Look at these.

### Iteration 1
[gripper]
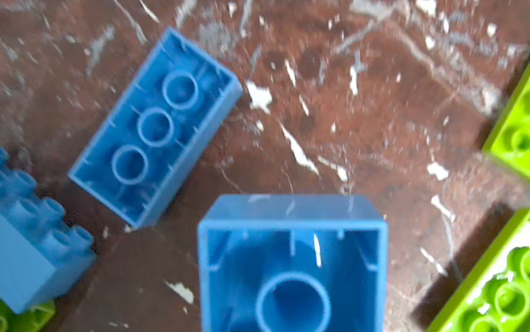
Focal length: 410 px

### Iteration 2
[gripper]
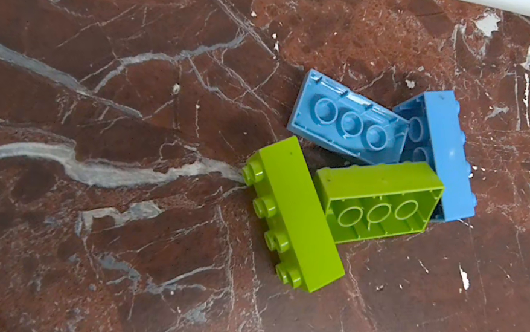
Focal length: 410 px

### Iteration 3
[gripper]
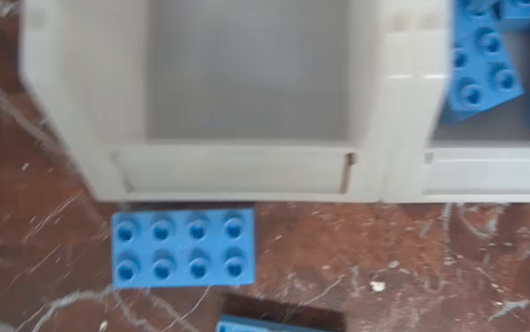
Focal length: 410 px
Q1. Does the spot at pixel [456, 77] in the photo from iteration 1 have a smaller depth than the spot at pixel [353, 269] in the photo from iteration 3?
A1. Yes.

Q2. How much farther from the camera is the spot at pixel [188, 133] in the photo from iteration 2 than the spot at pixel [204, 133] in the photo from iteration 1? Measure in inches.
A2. 2.0 inches.

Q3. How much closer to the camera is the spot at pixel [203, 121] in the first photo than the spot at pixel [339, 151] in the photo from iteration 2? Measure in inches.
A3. 2.2 inches.

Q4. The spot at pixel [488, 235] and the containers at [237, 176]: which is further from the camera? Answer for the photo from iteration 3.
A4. The spot at pixel [488, 235].

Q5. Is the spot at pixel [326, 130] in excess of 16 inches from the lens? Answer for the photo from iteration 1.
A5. No.

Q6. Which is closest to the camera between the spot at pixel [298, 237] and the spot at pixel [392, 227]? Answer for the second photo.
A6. The spot at pixel [298, 237].

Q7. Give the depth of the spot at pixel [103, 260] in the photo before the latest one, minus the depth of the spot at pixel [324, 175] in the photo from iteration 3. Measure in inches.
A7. 1.1 inches.

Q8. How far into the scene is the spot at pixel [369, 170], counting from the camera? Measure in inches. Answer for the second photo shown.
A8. About 7.8 inches.

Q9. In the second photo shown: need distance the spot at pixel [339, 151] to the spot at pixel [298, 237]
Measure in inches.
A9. About 2.2 inches.

